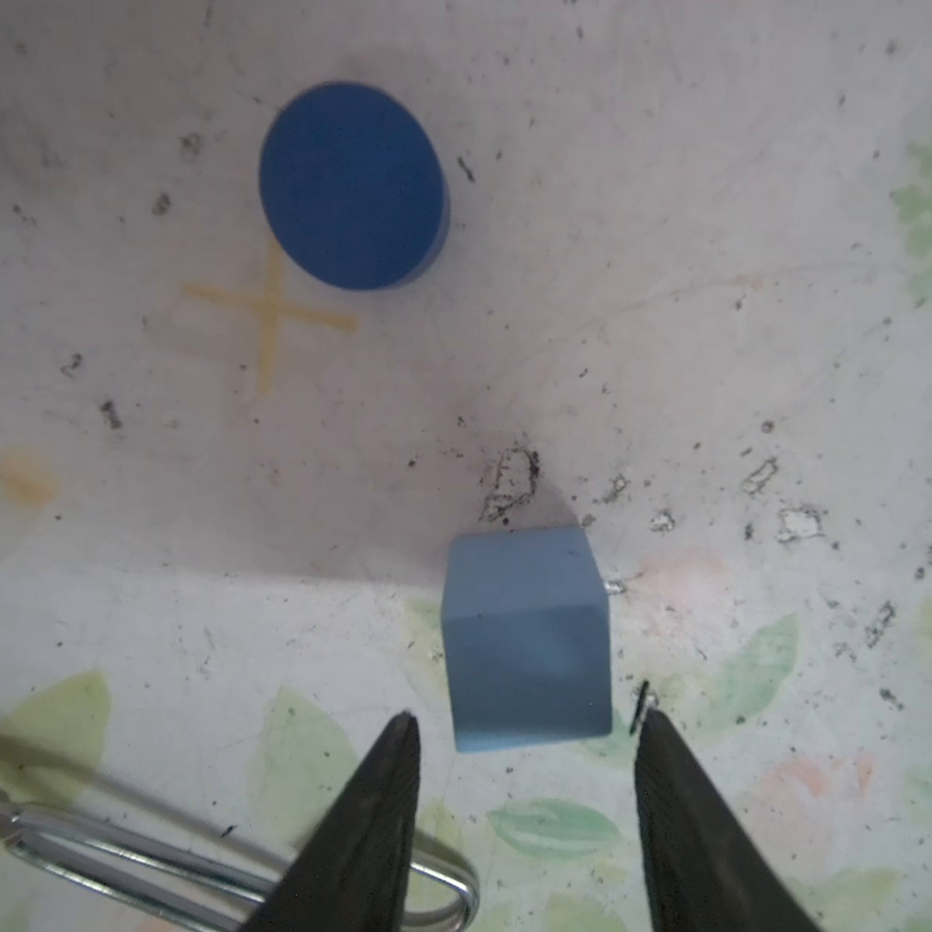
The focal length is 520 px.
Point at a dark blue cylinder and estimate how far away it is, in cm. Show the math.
Position in the image: (352, 185)
Opposite edges: (266, 218), (437, 155)
Span in pixels = sqrt((437 - 266)^2 + (218 - 155)^2) = 182 px
Real span: about 3.0 cm
Distance from the camera = focal length * real span / span in pixels = 520 * 3.0 / 182 = 8.6 cm
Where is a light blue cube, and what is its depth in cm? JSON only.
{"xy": [526, 638], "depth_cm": 9.5}
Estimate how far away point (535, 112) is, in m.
0.10
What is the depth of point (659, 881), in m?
0.08
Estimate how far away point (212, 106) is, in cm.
9.6
